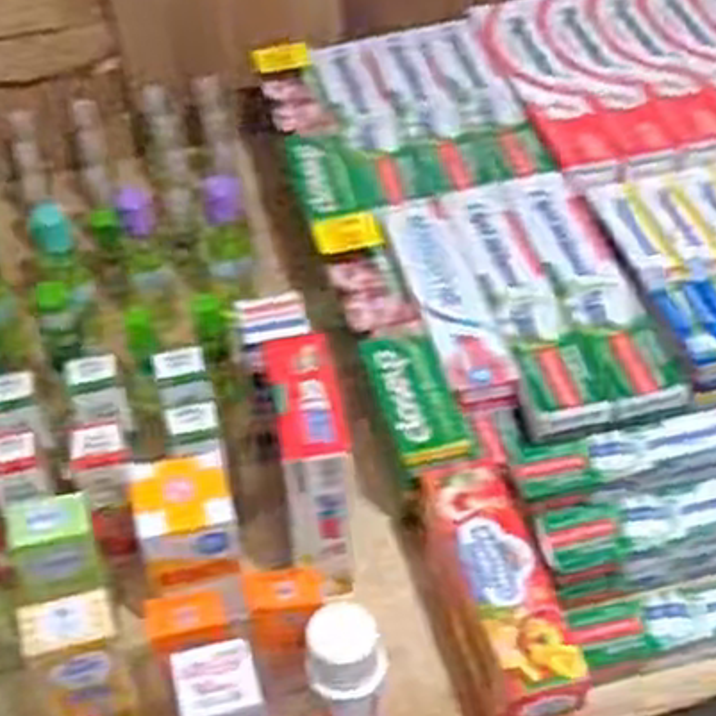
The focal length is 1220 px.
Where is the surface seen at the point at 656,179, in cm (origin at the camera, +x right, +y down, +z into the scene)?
(21.8, -12.9, 92.0)

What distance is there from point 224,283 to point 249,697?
14.79 inches

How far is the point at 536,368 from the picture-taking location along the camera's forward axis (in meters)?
0.777

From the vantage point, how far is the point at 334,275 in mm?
831

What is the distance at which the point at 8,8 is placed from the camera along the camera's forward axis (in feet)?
3.297

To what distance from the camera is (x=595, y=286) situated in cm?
82.1

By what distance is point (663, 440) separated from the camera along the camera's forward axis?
29.72 inches

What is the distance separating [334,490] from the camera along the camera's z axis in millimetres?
677

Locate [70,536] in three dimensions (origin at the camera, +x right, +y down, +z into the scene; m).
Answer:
(-0.154, 0.096, 0.644)

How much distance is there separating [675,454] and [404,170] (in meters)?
0.303

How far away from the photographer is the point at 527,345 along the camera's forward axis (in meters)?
0.786

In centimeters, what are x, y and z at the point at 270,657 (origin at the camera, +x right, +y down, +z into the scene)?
(-4.8, 16.4, 65.4)

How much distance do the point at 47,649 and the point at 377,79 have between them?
55.8 cm

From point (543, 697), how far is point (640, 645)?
0.285ft

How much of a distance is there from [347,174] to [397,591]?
0.327 metres

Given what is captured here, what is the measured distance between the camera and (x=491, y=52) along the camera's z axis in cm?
101.2

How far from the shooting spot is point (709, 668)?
727 millimetres
